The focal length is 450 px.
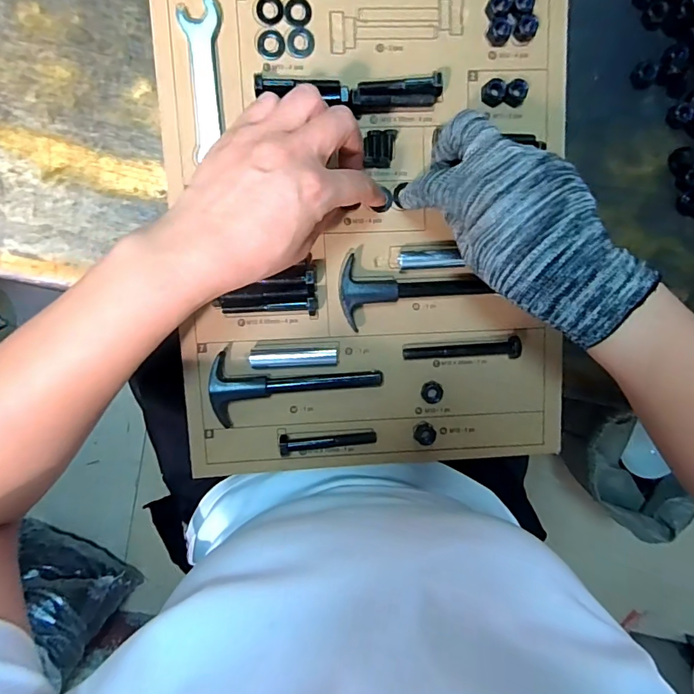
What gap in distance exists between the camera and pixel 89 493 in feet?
3.639

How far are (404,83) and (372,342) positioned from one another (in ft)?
0.624

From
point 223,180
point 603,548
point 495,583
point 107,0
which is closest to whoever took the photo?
point 495,583

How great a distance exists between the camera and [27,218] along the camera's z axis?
335 mm

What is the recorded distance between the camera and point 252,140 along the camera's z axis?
26.4cm

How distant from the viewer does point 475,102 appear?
33.9 centimetres

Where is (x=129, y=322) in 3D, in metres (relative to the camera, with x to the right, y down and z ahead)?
(-0.119, -0.013, 0.248)

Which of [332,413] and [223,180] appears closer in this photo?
[223,180]

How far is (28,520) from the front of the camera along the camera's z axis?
3.606ft

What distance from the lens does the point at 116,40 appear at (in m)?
0.322

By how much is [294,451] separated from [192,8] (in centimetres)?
33.1

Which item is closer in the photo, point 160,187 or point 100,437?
point 160,187

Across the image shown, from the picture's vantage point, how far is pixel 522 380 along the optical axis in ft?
1.203

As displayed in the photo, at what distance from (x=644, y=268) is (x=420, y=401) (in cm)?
17.8

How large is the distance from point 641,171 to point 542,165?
0.535 ft

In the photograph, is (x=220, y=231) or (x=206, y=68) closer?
(x=220, y=231)

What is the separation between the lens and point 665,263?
0.370m

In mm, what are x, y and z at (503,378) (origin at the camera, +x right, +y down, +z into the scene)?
(127, 25, 367)

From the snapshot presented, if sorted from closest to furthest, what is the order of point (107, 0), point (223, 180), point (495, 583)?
point (495, 583)
point (223, 180)
point (107, 0)

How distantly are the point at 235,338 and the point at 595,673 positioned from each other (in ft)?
0.949

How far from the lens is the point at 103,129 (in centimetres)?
32.9

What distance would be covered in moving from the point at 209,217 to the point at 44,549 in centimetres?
109.9

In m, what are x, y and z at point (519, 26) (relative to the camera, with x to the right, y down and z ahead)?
(0.125, -0.232, 0.328)
